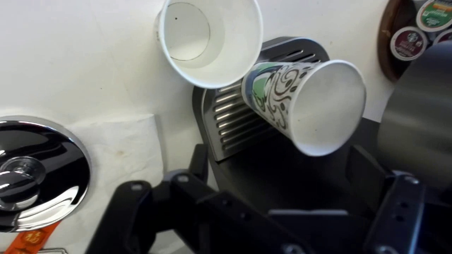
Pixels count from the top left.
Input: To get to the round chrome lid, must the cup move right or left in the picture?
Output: left
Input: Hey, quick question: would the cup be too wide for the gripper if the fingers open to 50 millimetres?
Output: Yep.
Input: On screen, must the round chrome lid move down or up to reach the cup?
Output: up
